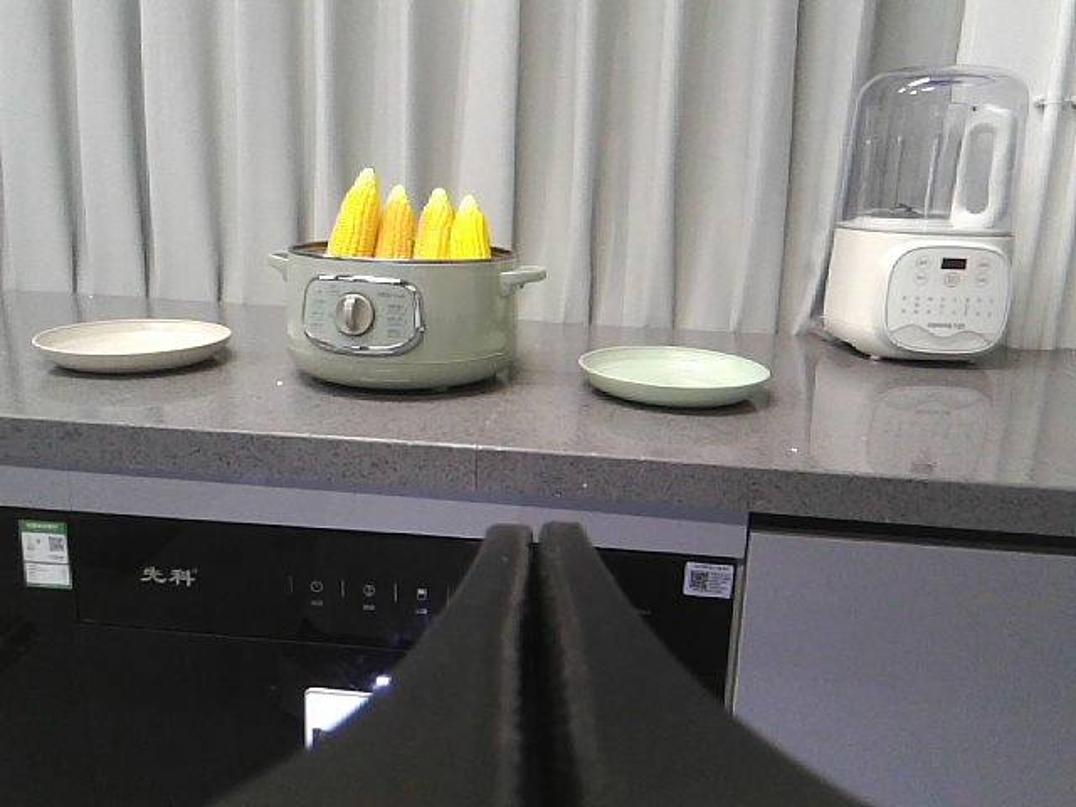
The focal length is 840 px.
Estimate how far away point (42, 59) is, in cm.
129.9
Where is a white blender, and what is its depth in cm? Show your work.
Location: (920, 259)
Edges: (912, 357), (937, 67)
Span in the image = √((937 - 912)² + (357 - 67)²) = 291 px
Real span ≈ 35.9 cm
Depth = focal length × real span / span in the image = 840 × 35.9 / 291 = 103.6 cm
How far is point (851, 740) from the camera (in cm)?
73.0
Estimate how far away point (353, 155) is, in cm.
128.3
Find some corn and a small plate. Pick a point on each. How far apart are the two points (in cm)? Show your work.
Corn: at (353, 236), depth ≈ 90.8 cm
Small plate: at (659, 369), depth ≈ 94.1 cm
Difference across the image ≈ 36.6 cm
Depth difference = 94.1 - 90.8 = 3.3 cm
Distance = √(difference across the image² + depth difference²) = √(36.6² + 3.3²) = 36.7 cm
